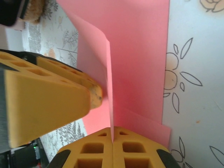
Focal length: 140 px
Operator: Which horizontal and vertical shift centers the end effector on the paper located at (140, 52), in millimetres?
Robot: right by 17 mm, up by 52 mm
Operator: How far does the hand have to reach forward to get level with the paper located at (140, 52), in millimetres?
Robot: 16 mm
